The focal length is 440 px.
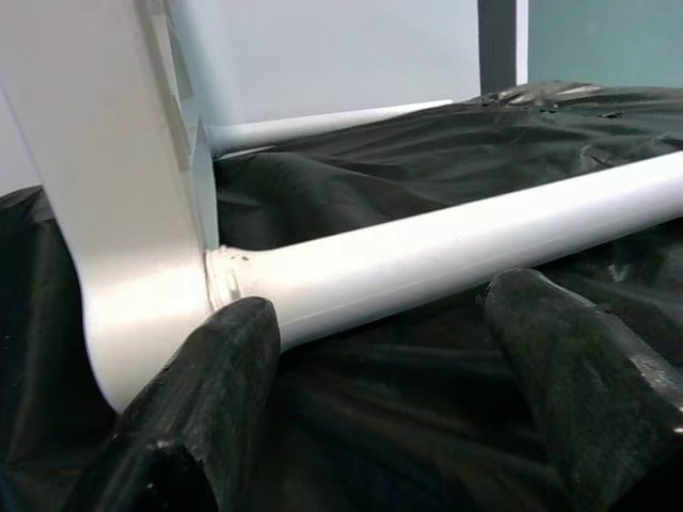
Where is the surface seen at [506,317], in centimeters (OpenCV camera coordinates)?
(3.5, 1.3, 9.2)

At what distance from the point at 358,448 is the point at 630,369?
65mm

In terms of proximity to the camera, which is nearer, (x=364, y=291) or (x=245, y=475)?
(x=245, y=475)

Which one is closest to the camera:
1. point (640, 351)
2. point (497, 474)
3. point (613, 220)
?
point (640, 351)

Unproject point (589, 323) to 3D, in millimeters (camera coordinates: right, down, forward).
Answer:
(40, 11, 71)

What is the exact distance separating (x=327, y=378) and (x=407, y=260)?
0.040 m

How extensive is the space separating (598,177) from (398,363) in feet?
0.293

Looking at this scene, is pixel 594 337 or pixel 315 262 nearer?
pixel 594 337

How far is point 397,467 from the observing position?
0.329 ft

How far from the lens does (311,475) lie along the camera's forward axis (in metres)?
0.102

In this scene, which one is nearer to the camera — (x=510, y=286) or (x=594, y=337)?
(x=594, y=337)

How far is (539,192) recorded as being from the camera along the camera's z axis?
0.135 meters

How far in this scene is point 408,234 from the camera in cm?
12.0

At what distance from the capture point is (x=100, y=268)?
105mm

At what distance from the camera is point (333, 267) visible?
0.113 metres

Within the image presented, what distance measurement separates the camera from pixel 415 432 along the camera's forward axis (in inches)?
4.13

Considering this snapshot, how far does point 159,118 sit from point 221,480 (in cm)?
7.8

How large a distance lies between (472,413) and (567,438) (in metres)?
0.036

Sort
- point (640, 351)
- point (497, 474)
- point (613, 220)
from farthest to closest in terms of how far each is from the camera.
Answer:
1. point (613, 220)
2. point (497, 474)
3. point (640, 351)

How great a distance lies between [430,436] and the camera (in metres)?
0.104

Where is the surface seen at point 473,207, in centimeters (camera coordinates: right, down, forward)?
(3.8, -1.4, 12.8)

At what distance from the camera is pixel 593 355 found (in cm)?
6.7

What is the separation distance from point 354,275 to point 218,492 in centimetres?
6.2
